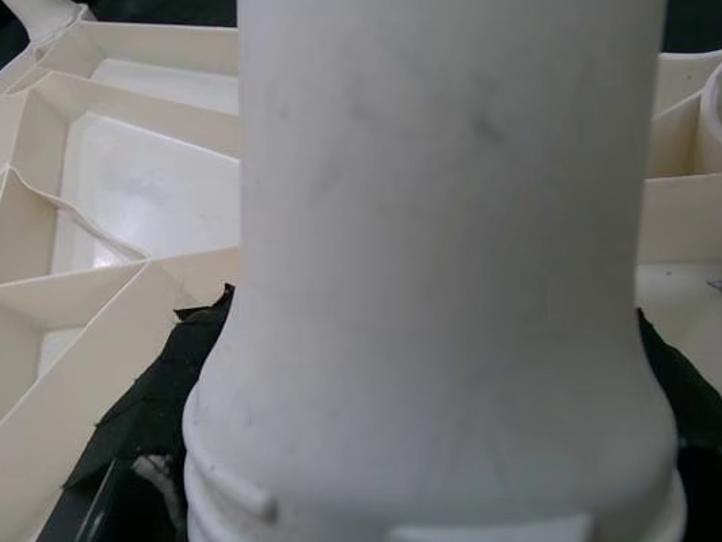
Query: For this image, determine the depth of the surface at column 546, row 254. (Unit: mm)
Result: 55 mm
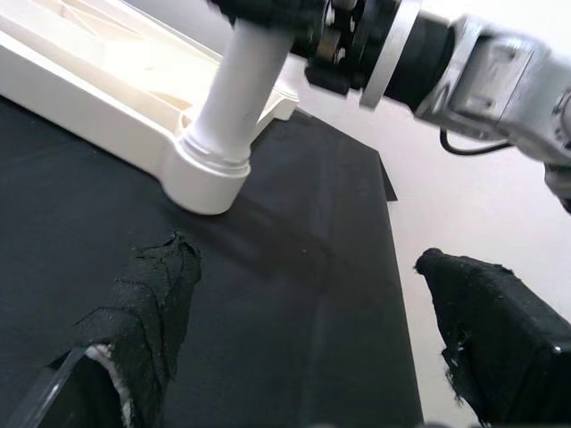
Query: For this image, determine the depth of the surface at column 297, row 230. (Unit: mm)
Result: 342 mm
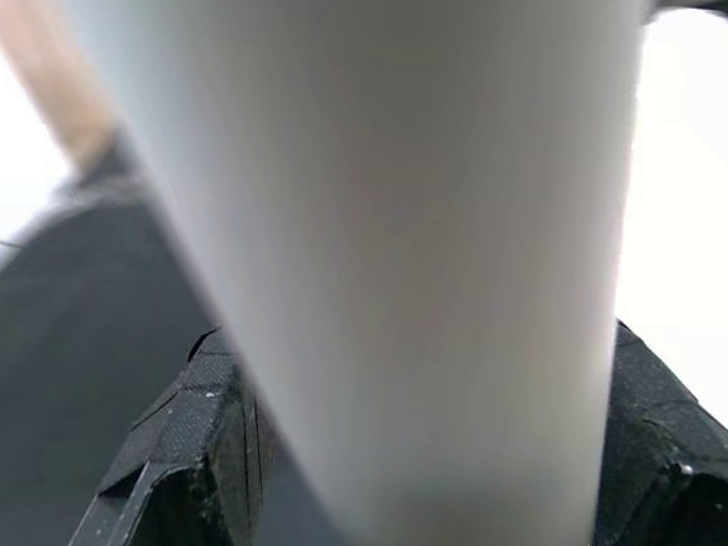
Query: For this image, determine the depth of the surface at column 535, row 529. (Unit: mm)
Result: 65 mm
